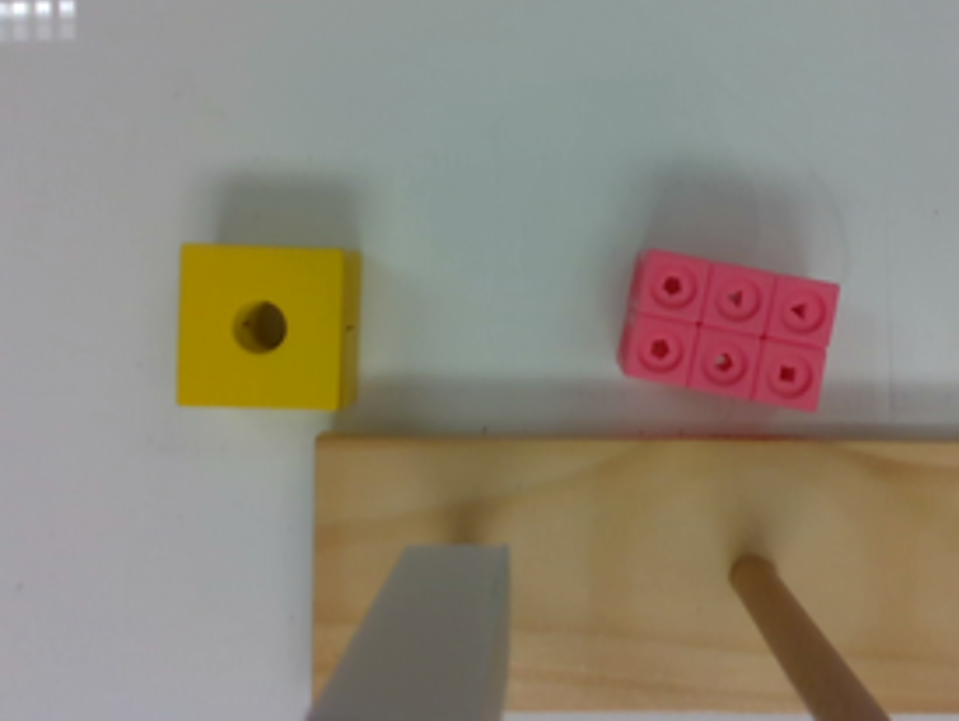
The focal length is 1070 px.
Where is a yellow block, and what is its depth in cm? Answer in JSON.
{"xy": [267, 313], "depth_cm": 34.8}
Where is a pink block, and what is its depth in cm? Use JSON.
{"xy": [659, 344], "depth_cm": 32.7}
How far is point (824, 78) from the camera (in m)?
0.356
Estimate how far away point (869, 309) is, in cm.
35.9
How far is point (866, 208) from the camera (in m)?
0.358
